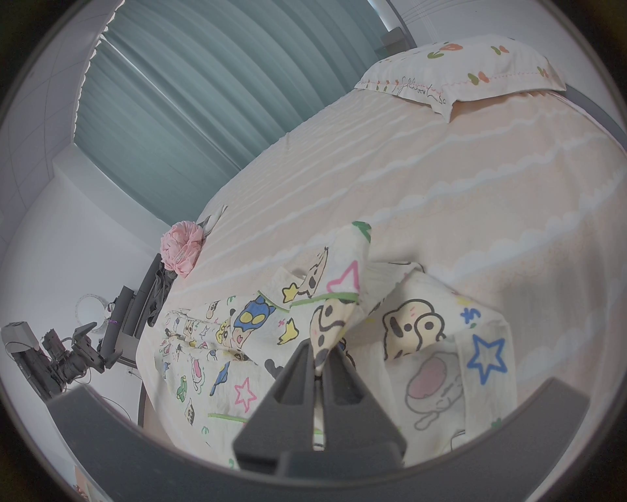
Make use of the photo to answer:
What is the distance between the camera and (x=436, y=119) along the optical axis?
18.8cm

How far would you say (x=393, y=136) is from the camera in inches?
9.03

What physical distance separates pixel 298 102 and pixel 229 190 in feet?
2.82

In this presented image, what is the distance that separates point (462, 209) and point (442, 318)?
9.6 centimetres

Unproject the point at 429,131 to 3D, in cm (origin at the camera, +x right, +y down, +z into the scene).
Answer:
(17.1, -17.5, 18.4)

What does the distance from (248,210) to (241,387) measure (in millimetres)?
412

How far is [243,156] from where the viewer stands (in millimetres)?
1375

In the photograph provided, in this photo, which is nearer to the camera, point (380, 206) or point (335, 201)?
point (380, 206)

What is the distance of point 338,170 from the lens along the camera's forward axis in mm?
267

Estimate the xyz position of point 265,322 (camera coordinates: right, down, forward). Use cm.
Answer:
(-4.3, 6.5, 14.6)

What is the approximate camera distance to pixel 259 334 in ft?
0.43

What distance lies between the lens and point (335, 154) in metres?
0.31

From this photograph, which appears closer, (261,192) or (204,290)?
(204,290)

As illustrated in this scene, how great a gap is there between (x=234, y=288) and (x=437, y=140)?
371 mm

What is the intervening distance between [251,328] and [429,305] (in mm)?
147

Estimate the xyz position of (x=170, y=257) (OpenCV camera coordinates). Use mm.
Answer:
(-531, 21, 518)

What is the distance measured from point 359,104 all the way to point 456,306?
65.6cm

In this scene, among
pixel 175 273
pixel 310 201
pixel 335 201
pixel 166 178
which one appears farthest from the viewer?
pixel 166 178

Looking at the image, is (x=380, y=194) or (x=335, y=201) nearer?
(x=380, y=194)

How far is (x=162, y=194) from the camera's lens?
5.416ft

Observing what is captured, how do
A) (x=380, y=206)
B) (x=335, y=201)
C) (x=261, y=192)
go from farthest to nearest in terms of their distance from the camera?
1. (x=261, y=192)
2. (x=335, y=201)
3. (x=380, y=206)

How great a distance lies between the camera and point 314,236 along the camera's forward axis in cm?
20.9

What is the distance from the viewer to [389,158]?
0.674ft
